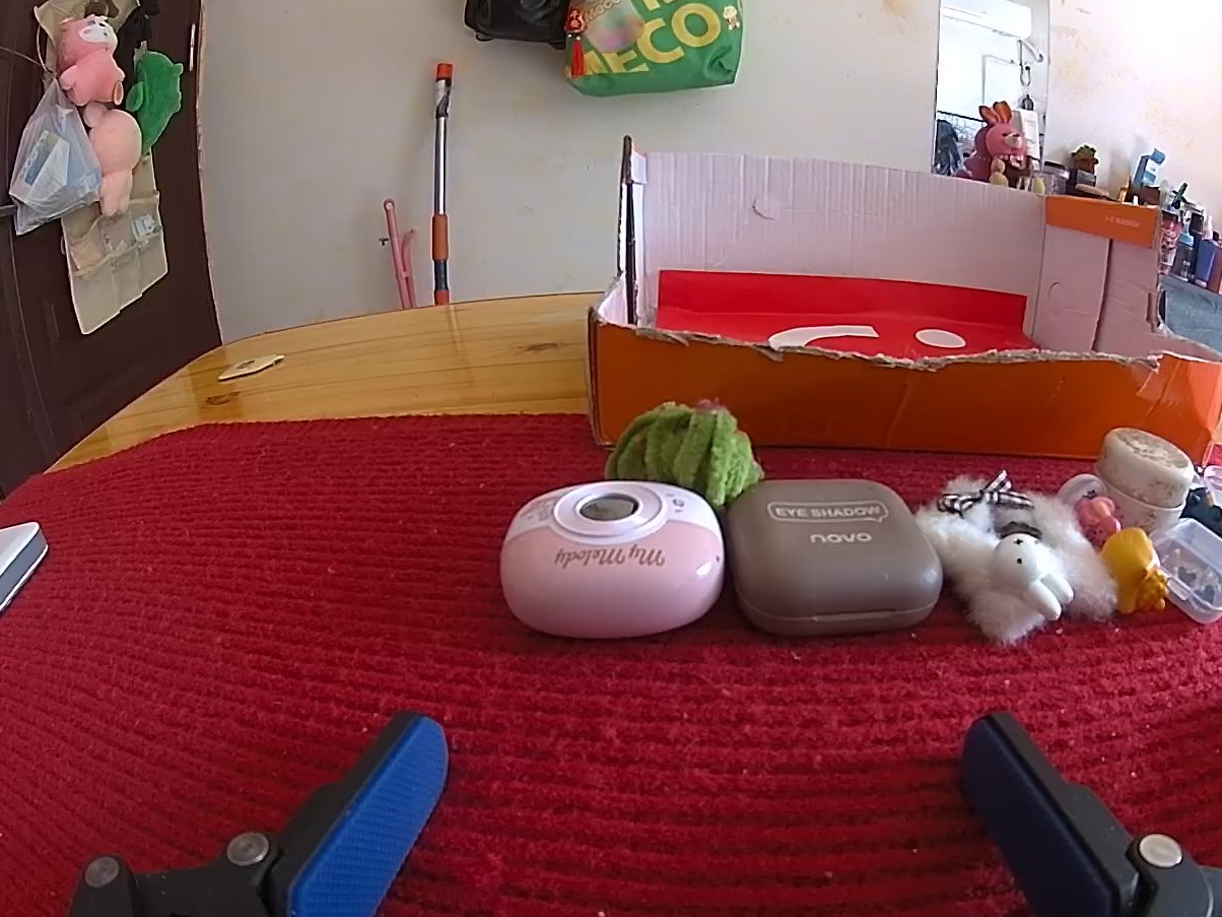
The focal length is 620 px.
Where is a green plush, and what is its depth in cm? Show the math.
Location: (699, 452)
Opposite edges: (624, 431), (762, 470)
Span in pixels = sqrt((762 - 624)**2 + (470 - 431)**2) = 143 px
Actual span ~ 3.9 cm
Distance = focal length * actual span / span in pixels = 620 * 3.9 / 143 = 16.9 cm
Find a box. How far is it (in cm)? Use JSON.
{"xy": [1077, 259], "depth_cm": 31.2}
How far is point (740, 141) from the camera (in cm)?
110.0
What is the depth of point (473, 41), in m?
0.914
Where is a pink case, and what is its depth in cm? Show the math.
Location: (614, 571)
Opposite edges: (500, 560), (723, 560)
Span in pixels = 723 - 500 = 223 px
Actual span ~ 4.9 cm
Distance = focal length * actual span / span in pixels = 620 * 4.9 / 223 = 13.6 cm
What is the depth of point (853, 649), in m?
0.135
